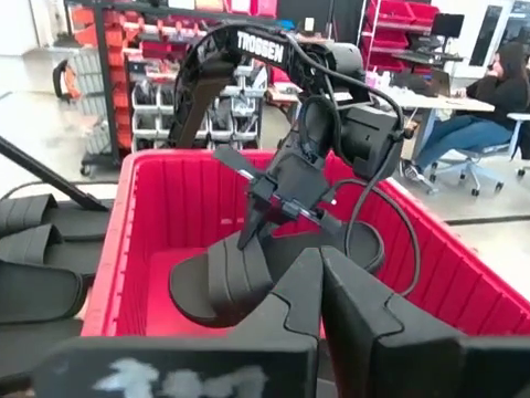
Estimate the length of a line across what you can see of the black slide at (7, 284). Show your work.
True size: about 8.6 cm
Edges: (7, 262), (7, 323)
Size in pixels = 323 - 262 = 61 px
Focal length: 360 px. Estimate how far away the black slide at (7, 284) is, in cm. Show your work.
Depth = focal length * true size / size in pixels = 360 * 8.6 / 61 = 50.8 cm
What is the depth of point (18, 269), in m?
0.518
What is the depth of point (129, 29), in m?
2.163
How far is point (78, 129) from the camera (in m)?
3.405
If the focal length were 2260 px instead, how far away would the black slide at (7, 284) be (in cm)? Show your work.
Depth = focal length * true size / size in pixels = 2260 * 8.6 / 61 = 318.6 cm
